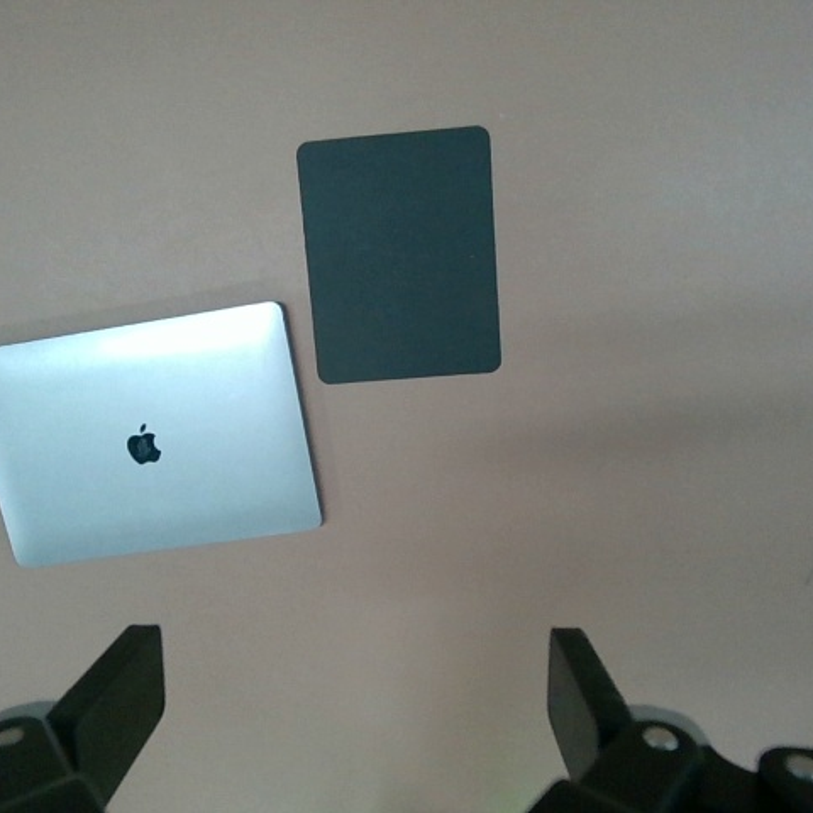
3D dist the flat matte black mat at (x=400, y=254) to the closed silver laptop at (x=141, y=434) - 287 millimeters
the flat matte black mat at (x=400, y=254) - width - 164 millimeters
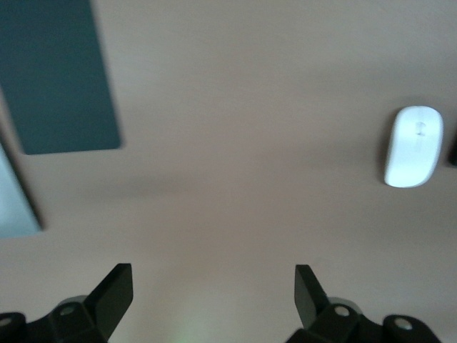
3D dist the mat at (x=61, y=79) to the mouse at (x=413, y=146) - 473 millimeters
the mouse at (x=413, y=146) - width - 64 millimeters
